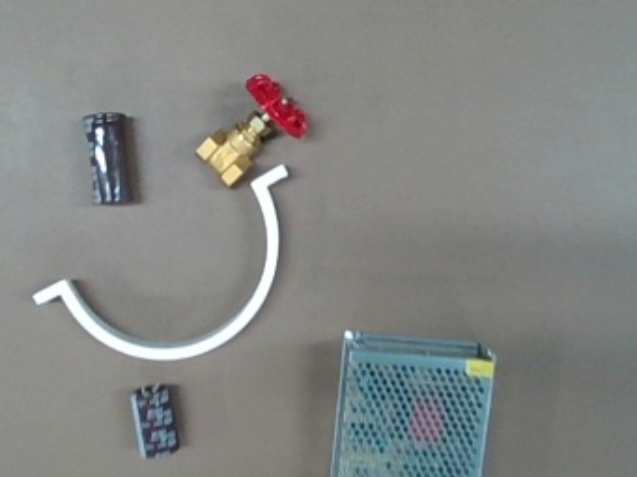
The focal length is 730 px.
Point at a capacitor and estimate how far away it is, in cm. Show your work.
Pixel: (107, 159)
Edge pixels: (103, 112), (112, 204)
Apparent span = √((112 − 103)² + (204 − 112)²) = 92 px
Physical span ≈ 6.3 cm
Depth = focal length × physical span / apparent span = 730 × 6.3 / 92 = 50.0 cm
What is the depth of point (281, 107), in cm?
47.4
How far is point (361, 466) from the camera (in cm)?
50.6
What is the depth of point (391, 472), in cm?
50.4
